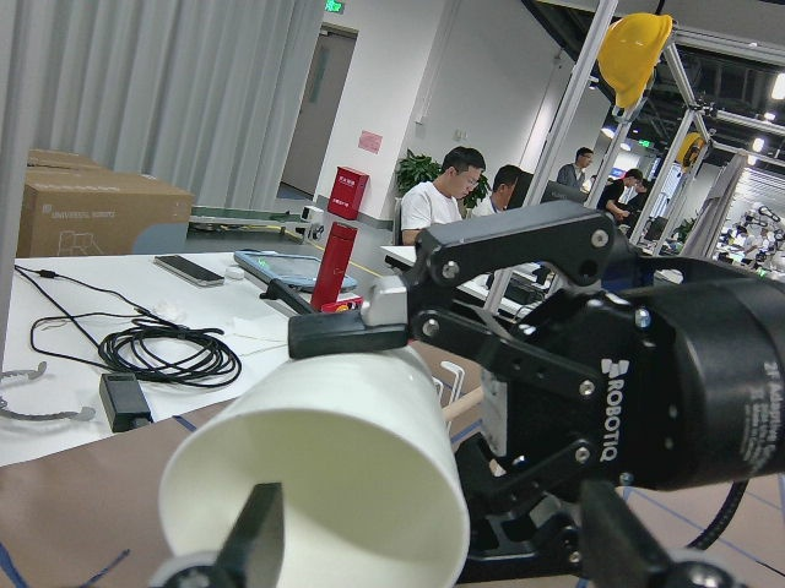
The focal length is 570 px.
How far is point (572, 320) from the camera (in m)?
0.20
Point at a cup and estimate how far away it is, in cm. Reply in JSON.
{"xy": [380, 413], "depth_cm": 14.5}
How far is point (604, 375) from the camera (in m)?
0.21
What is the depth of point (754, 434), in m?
0.19
